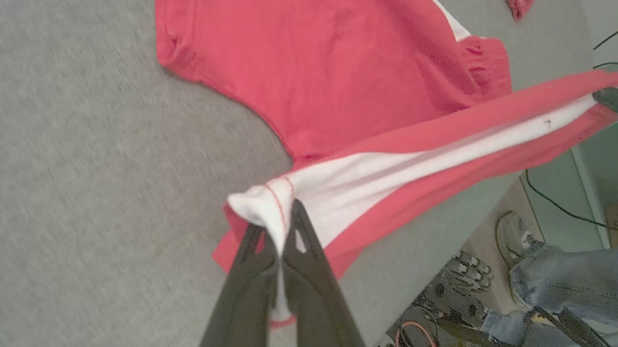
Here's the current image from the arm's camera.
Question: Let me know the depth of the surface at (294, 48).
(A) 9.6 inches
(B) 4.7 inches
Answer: (A) 9.6 inches

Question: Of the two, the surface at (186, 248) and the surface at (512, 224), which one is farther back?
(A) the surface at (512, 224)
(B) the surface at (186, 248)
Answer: (A) the surface at (512, 224)

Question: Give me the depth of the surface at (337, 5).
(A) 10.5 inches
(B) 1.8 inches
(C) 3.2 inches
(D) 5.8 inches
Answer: (A) 10.5 inches

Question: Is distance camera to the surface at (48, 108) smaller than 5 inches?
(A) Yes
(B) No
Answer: (B) No

